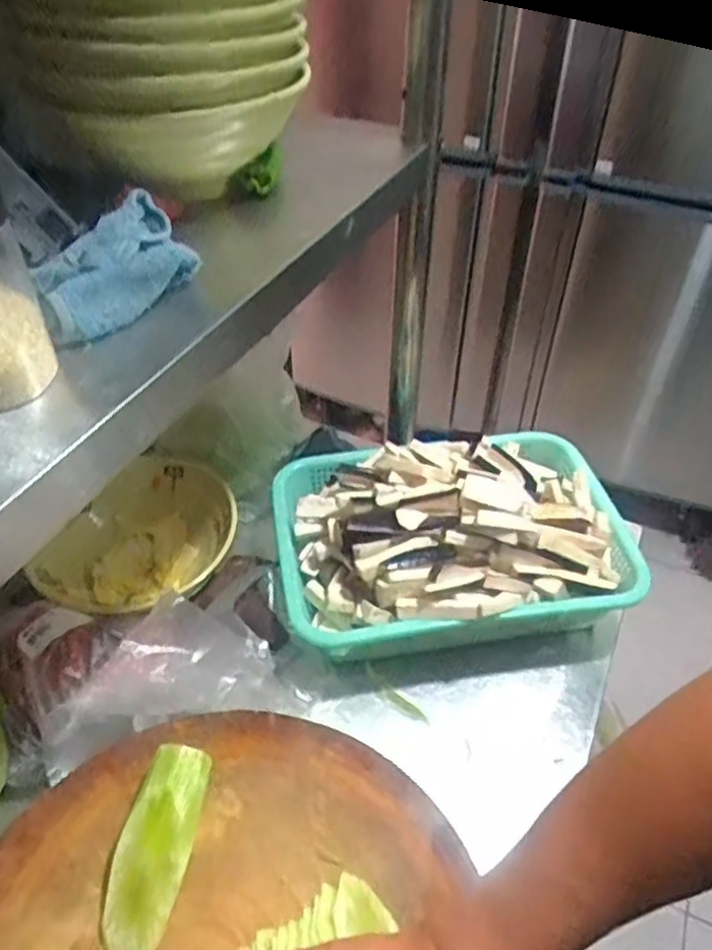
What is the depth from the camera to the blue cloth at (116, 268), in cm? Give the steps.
Edge pixels: (47, 325), (171, 226)
Actual span parallel to the image plane ≈ 9.3 cm
Span in the image = √((171 − 47)² + (325 − 226)²) = 159 px
Focal length ≈ 700 px
Depth = focal length × actual span / span in the image = 700 × 9.3 / 159 = 40.9 cm
